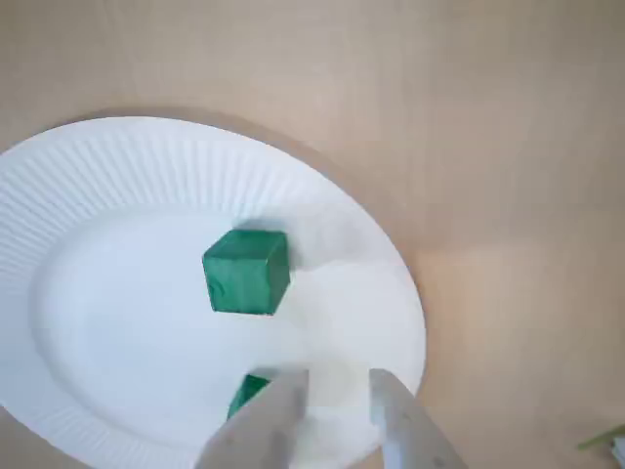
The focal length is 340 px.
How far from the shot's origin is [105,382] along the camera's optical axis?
15.9 centimetres

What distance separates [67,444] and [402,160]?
20.7 centimetres

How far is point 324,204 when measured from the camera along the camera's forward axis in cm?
11.6

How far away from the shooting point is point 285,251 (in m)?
0.125

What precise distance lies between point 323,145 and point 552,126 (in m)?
0.076

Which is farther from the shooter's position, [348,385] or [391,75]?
[348,385]

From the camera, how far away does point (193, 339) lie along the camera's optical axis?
149 mm

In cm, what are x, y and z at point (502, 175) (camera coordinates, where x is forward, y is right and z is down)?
(11.9, 7.6, -2.9)

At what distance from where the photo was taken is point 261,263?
10.6 cm

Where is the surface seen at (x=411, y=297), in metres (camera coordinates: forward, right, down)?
(0.131, 0.049, 0.016)

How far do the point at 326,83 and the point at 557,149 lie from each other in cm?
8.3

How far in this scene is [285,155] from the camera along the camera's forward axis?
0.108m

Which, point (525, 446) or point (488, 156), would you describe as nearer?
point (488, 156)

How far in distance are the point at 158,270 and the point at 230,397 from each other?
0.241 feet

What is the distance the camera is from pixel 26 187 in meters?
0.117

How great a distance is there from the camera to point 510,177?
120mm

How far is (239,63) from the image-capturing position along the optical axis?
104 mm

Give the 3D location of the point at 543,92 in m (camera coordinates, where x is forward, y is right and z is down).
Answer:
(0.108, 0.083, -0.053)

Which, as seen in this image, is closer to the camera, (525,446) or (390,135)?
(390,135)

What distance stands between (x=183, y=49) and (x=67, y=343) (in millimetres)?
128

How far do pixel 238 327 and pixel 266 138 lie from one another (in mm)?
79
